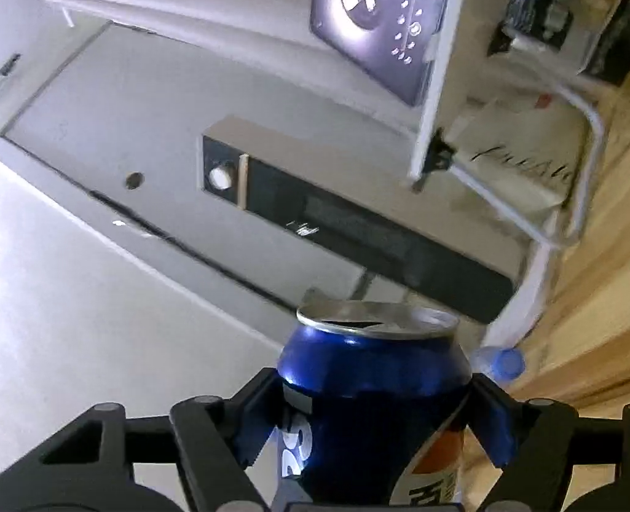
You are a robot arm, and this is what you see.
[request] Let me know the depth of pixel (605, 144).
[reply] 49.7 centimetres
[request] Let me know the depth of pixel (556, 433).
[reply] 7.2 centimetres
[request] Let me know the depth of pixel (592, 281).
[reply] 35.4 centimetres
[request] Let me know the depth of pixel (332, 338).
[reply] 11.5 centimetres
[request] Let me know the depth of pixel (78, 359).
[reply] 79.0 centimetres
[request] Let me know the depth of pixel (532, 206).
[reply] 60.4 centimetres
